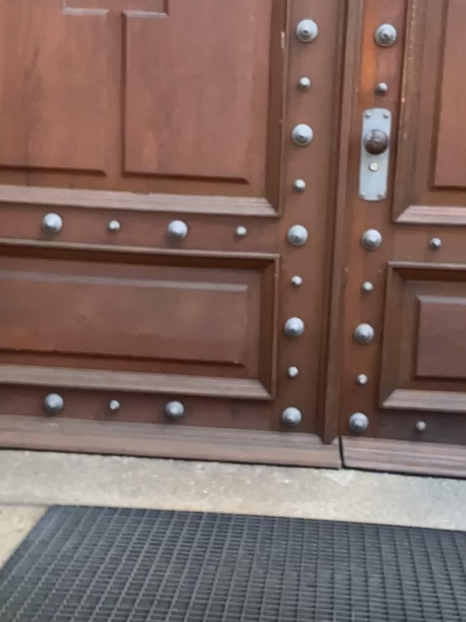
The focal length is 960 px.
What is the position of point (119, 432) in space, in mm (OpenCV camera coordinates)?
(-368, 395, 3127)

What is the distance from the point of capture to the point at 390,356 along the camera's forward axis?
3045 mm

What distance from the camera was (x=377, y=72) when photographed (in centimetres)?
291

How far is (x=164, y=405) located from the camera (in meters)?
3.19

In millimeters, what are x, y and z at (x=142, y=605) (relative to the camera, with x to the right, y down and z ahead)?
(-200, 648, 2106)

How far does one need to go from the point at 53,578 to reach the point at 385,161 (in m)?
1.58

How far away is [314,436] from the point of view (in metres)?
3.10

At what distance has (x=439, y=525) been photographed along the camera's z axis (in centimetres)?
259

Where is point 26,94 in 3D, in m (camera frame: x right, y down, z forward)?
(-0.65, -0.68, 3.03)

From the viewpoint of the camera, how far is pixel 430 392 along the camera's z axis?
9.99 feet

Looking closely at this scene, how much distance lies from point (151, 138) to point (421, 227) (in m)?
0.89

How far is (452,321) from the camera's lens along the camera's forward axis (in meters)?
3.01

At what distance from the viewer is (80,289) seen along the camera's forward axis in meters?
3.12

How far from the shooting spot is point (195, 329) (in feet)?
10.2
